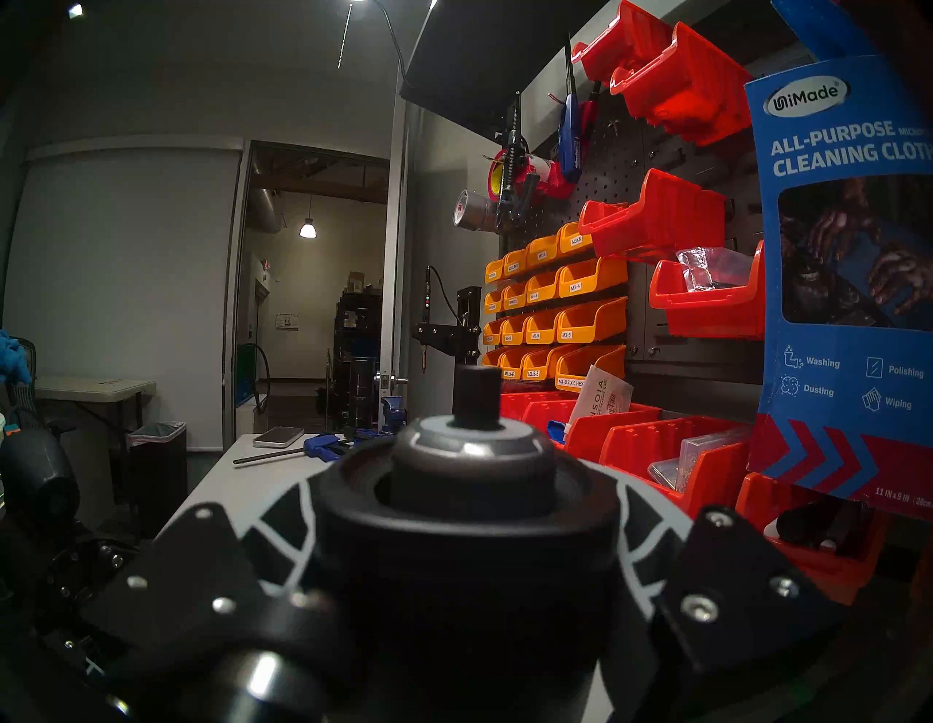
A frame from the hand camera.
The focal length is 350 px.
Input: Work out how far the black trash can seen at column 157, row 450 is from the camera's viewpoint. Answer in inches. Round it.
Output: 68 inches
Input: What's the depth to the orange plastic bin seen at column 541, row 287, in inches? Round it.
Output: 27 inches
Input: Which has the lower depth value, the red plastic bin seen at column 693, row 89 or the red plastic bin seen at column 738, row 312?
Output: The red plastic bin seen at column 738, row 312
